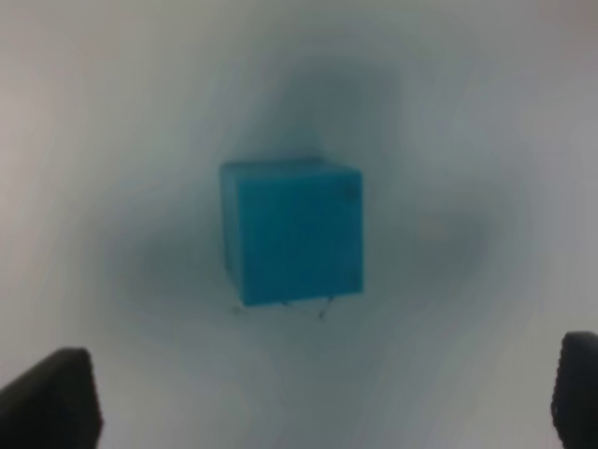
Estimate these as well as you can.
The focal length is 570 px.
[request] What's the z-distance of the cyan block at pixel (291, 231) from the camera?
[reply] 17.0 centimeters
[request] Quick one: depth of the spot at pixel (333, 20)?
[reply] 21.1 centimeters
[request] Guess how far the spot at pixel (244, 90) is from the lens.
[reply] 20.5 centimeters
